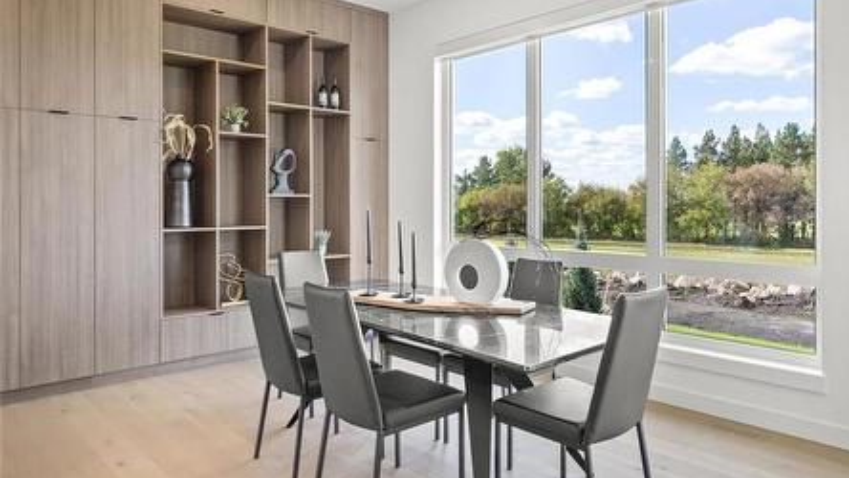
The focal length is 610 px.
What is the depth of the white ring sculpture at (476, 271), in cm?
273.8
